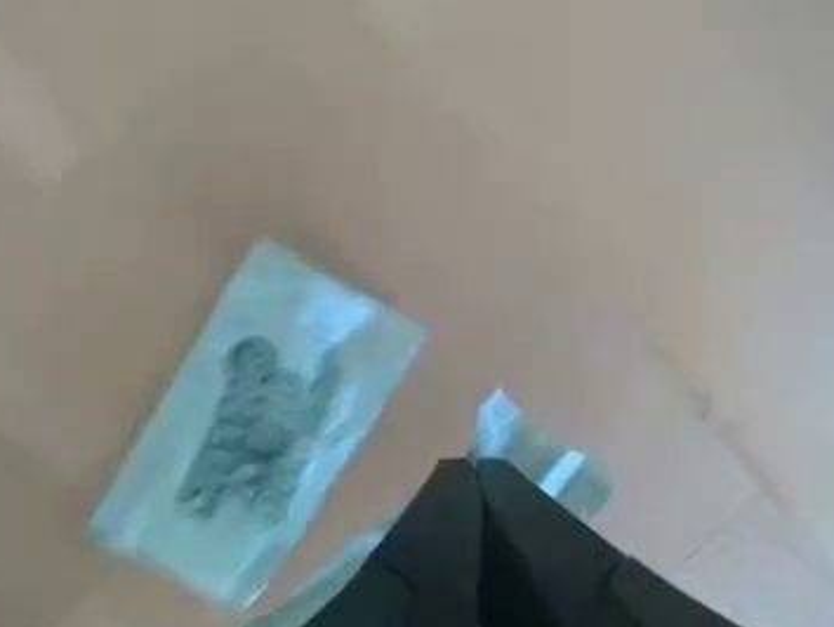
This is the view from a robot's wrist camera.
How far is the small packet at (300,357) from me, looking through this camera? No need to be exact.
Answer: 0.13 metres.
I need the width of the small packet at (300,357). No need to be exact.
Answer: 0.03 metres.
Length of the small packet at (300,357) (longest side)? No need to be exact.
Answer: 0.06 metres.
